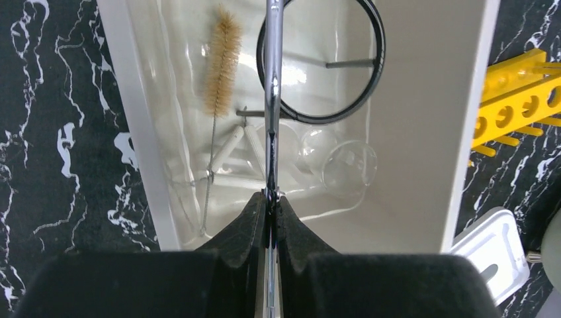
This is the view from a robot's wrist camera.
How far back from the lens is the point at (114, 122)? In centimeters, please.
About 26.2cm
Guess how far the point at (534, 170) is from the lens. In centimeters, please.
About 45.7cm
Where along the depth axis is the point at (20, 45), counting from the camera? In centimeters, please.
About 22.4cm
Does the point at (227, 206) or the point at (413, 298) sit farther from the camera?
The point at (227, 206)
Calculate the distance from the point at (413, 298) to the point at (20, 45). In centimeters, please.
About 31.0cm
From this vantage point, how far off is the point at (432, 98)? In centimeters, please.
About 21.3cm
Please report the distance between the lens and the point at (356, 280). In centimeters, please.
About 3.2cm
